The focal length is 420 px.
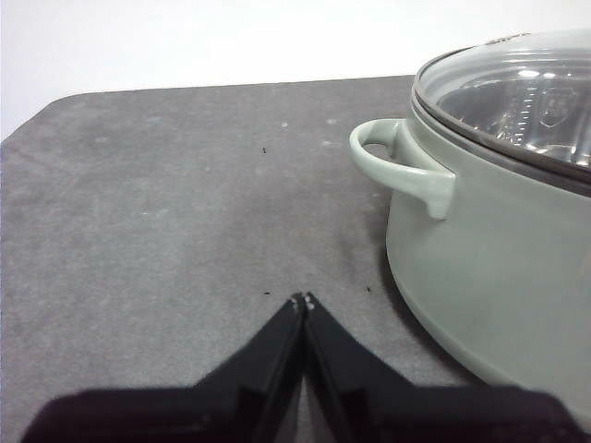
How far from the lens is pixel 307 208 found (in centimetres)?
39.3

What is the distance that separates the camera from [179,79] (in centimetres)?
72.4

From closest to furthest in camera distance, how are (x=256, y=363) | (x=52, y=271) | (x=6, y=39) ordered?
(x=256, y=363), (x=52, y=271), (x=6, y=39)

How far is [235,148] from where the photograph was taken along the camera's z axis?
0.510m

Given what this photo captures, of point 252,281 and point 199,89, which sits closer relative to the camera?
point 252,281

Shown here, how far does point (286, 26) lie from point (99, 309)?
56.7cm

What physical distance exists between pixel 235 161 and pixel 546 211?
370mm

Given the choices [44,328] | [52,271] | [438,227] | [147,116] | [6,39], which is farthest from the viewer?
[6,39]

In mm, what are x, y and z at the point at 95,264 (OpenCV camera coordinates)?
(-164, 34, 334)

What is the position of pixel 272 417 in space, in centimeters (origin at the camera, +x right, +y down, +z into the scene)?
(-0.6, 3.7, 8.1)

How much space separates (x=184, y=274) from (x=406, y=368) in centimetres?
17.5

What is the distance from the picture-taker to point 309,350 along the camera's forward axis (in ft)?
0.341

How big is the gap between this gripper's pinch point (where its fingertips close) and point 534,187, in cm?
9.8

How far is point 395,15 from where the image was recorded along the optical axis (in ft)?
2.302

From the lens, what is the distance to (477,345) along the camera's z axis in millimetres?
206

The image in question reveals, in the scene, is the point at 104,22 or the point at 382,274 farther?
the point at 104,22

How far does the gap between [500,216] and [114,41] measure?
70.1 centimetres

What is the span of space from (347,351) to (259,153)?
0.422 metres

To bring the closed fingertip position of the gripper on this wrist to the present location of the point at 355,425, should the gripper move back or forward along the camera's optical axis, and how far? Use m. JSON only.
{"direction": "back", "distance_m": 0.070}

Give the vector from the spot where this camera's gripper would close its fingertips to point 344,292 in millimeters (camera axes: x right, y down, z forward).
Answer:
(30, 23, 167)

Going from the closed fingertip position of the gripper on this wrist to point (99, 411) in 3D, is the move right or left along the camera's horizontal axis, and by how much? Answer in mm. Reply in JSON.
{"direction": "left", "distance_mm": 26}

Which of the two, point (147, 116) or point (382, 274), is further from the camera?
point (147, 116)

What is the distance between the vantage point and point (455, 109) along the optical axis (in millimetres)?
275

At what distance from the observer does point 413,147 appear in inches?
8.31

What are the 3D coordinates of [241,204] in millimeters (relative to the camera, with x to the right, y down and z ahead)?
(-59, -17, 402)

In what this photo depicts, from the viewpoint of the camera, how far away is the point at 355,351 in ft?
0.302

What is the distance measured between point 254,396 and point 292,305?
0.174ft
